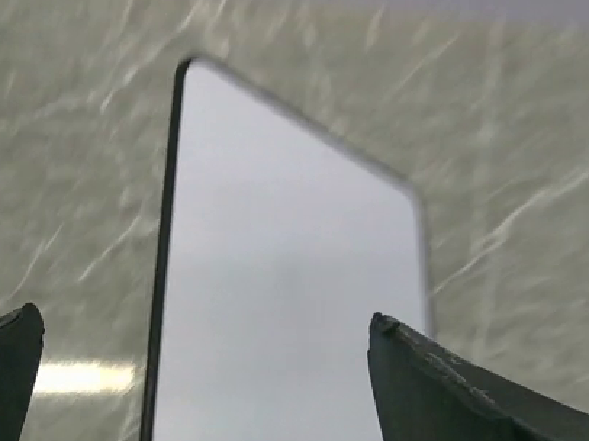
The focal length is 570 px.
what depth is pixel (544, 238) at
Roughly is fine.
63 cm

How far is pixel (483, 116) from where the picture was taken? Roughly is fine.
67 cm

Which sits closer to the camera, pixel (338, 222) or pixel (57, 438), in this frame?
Pixel (57, 438)

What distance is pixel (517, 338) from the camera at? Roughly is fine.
57 cm

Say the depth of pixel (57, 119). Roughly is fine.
54 cm

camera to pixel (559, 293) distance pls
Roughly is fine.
61 cm

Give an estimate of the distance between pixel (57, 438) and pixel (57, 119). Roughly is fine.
30 cm

